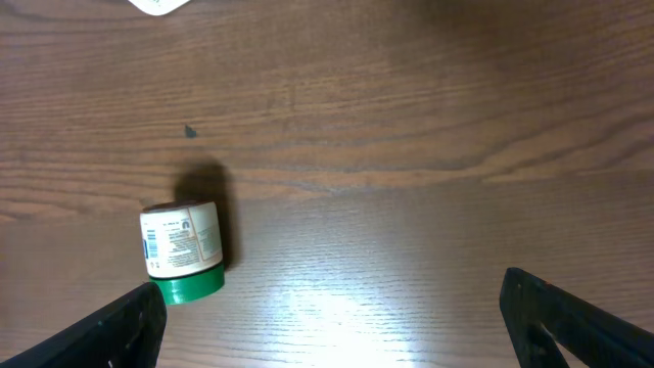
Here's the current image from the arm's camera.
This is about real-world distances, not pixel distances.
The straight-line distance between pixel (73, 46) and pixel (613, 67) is 53cm.
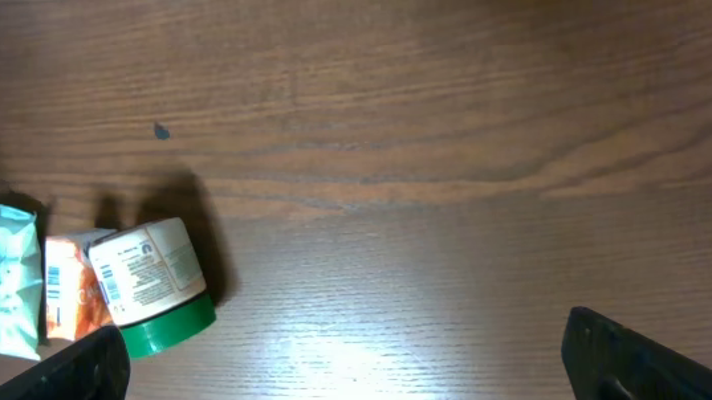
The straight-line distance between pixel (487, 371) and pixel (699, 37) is 27cm.
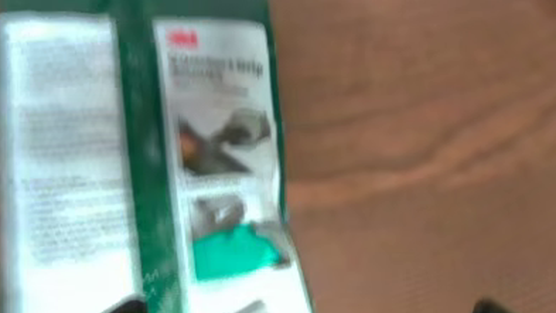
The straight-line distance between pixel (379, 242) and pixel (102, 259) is 14cm.
